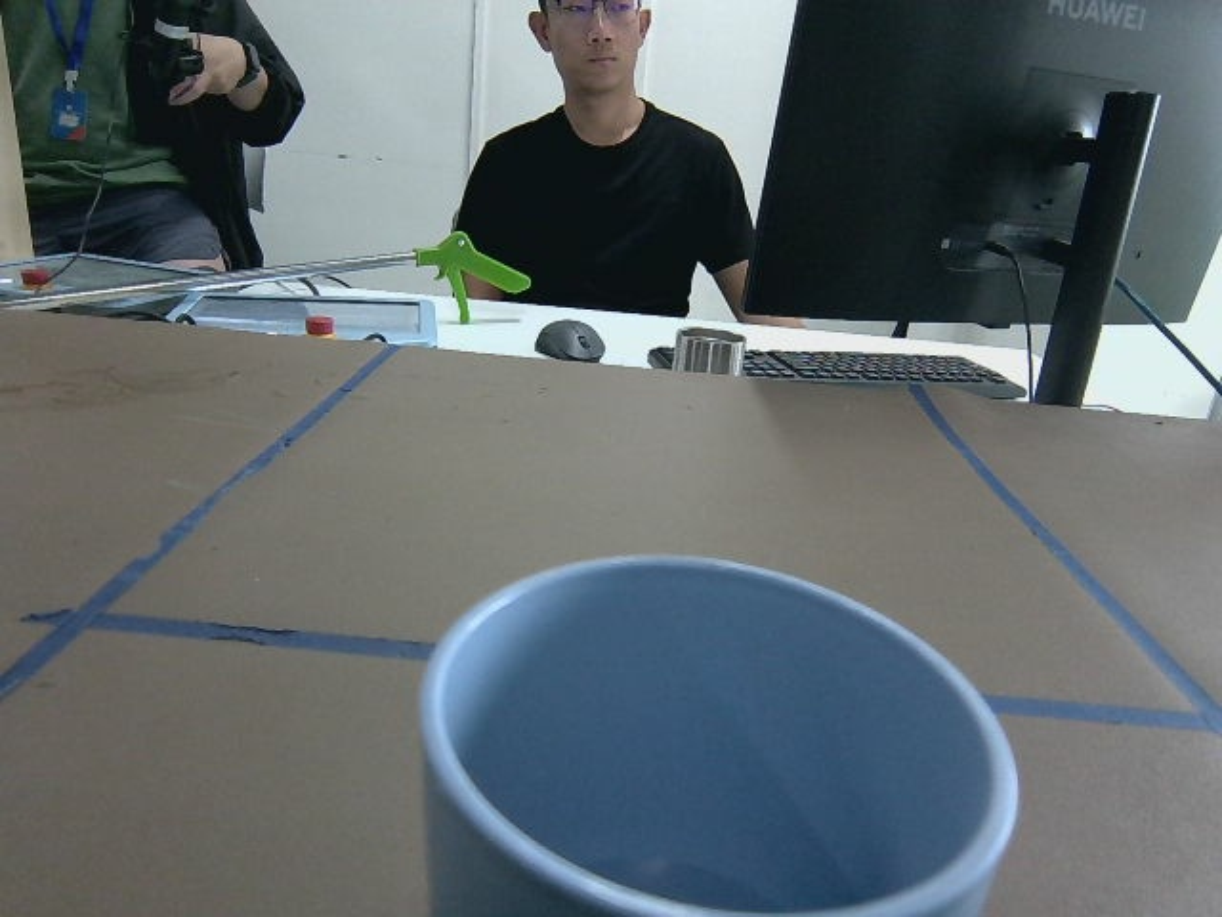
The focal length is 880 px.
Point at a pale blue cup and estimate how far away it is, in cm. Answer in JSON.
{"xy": [669, 736], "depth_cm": 16.0}
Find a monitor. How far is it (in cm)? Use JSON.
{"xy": [940, 123], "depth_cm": 70.8}
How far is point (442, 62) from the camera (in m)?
2.37
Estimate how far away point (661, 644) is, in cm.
15.5
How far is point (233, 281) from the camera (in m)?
1.10
